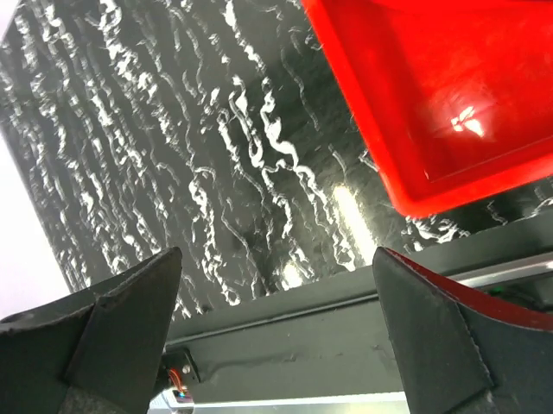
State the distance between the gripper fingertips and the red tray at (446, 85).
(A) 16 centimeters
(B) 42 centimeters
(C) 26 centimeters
C
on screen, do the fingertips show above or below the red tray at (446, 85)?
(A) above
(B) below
B
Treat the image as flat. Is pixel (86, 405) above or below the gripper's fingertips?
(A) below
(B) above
A
